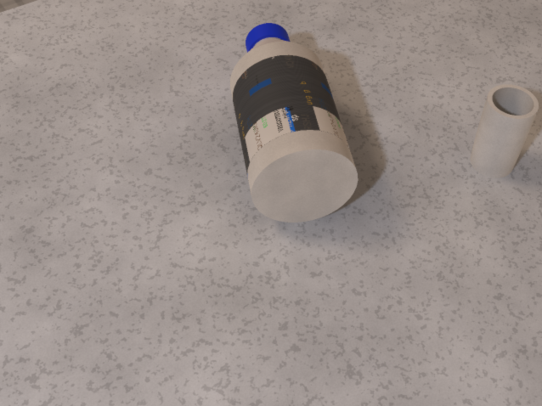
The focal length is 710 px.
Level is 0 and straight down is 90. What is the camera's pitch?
roughly 50°
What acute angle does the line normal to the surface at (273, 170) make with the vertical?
roughly 90°
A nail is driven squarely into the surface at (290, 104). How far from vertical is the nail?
roughly 5°
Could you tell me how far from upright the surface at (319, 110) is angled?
roughly 63°
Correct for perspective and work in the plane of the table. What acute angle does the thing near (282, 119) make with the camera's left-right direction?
roughly 81°
